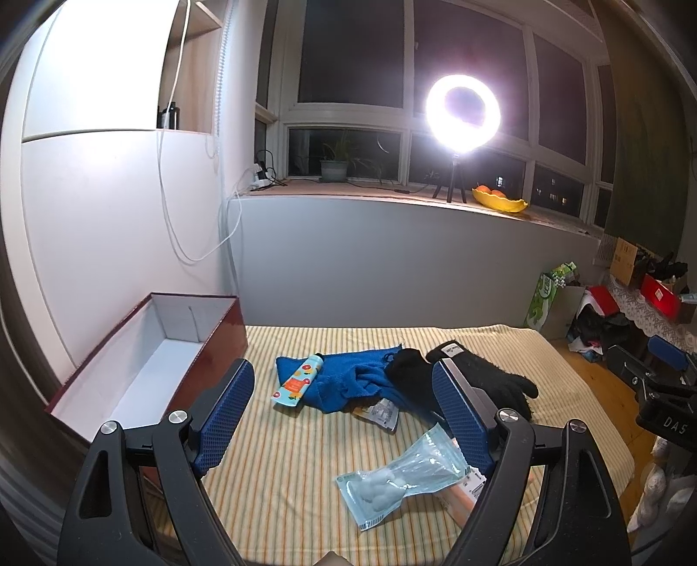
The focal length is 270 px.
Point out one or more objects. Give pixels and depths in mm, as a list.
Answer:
- printed tube (299,379): 355 mm
- open box (144,370): 351 mm
- striped bed cover (283,470): 246 mm
- blue towel (344,379): 336 mm

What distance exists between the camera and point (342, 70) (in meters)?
1.123

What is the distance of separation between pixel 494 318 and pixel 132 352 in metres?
1.108

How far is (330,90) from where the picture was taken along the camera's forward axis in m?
1.176

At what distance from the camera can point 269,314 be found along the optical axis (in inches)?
35.36

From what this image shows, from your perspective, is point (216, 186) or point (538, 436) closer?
point (538, 436)

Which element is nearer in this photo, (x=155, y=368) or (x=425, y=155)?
(x=155, y=368)

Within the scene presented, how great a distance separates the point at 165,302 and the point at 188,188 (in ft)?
0.941

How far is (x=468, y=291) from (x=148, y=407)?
0.945 meters

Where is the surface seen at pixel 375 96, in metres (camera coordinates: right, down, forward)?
(0.176, -1.058, 1.191)

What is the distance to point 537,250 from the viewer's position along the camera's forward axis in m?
0.801

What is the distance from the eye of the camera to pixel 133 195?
0.333m

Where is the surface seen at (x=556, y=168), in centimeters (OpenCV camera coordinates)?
(148.6, -84.2, 129.2)

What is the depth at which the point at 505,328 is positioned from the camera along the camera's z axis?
1.661 ft

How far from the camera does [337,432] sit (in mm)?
301

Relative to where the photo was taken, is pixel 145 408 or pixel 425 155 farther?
pixel 425 155

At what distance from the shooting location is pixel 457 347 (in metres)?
0.407

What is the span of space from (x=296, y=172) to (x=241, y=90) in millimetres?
720
